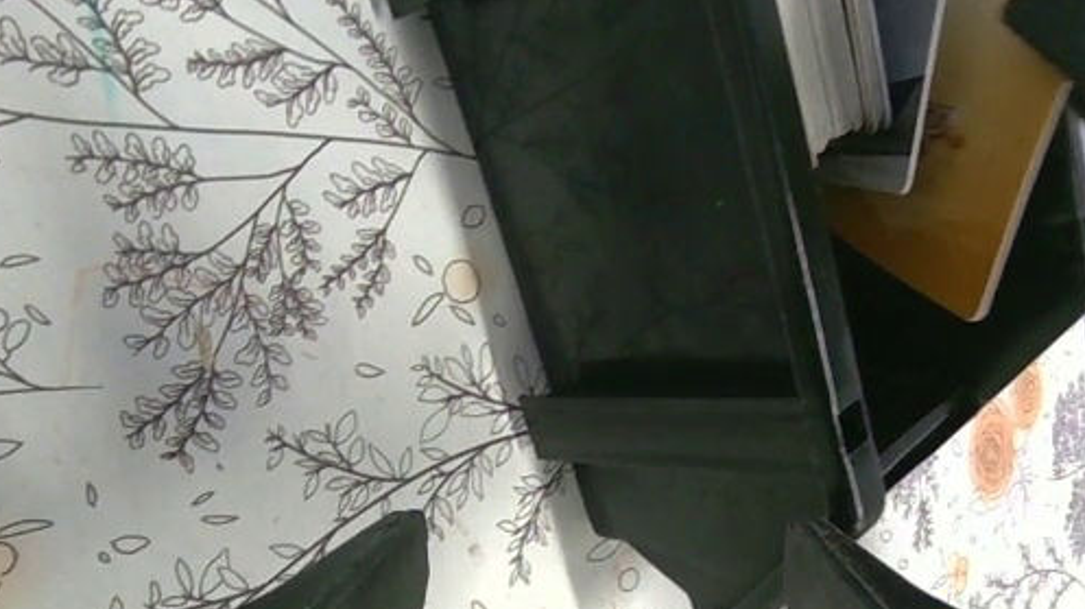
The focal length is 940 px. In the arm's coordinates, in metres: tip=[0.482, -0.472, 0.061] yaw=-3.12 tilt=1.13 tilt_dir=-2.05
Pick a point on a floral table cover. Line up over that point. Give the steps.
Floral table cover: pixel (110, 341)
Spot straight below the gripper: (429, 510)
Error right in the picture ≈ -0.059 m
Error up in the picture ≈ 0.029 m
Picture right, in the arm's axes = (cos(yaw), sin(yaw)) = (cos(-3.12), sin(-3.12)) = (-1.000, -0.022)
Picture up, in the arm's axes = (-sin(yaw), cos(yaw)) = (0.022, -1.000)
Move = error right × picture right + error up × picture up = -0.059 × (-1.000, -0.022) + 0.029 × (0.022, -1.000) = (0.060, -0.028) m
Target = tip + move = (0.482, -0.472) + (0.060, -0.028) = (0.542, -0.500) m
Distance to move = √(0.060² + (-0.028)²) = 0.066 m
Lined up to begin with (within 0.02 m)? 0.066 ≥ 0.02, so no
